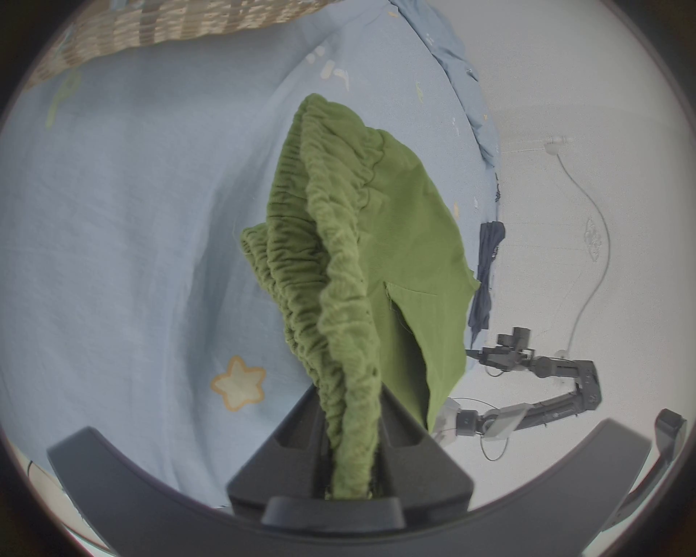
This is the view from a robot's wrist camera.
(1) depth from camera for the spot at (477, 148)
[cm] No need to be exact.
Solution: 55
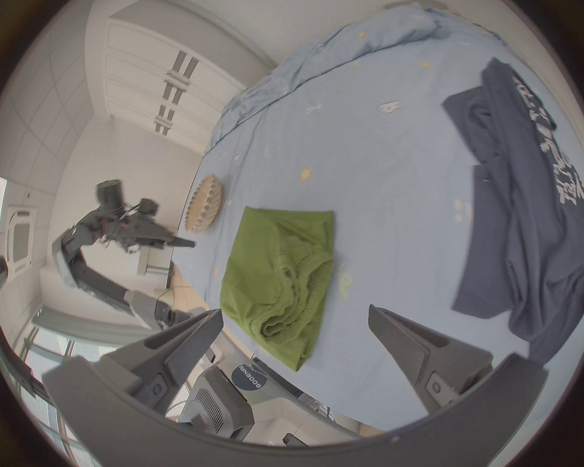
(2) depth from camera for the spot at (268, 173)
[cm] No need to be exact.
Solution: 44
